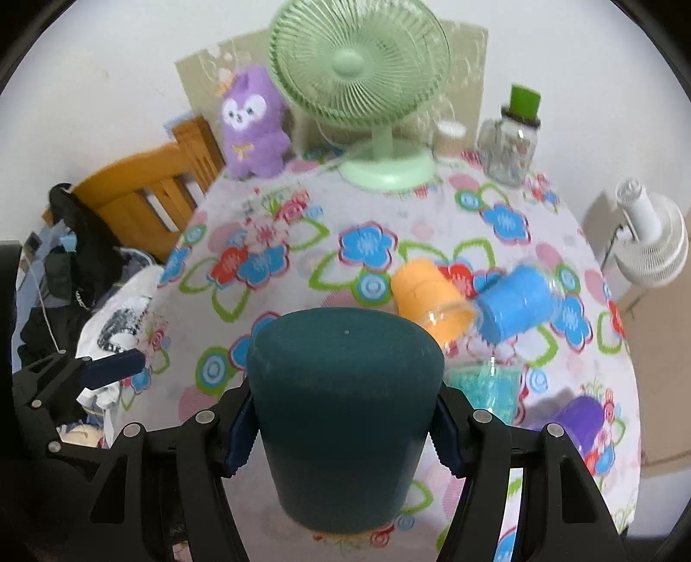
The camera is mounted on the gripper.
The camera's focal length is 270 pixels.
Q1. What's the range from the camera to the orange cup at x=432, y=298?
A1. 8.5 in

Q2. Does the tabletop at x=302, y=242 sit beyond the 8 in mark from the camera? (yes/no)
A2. yes

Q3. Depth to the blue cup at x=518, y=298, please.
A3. 8.3 in

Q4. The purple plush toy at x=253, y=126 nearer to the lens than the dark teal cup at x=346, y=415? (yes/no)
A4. no

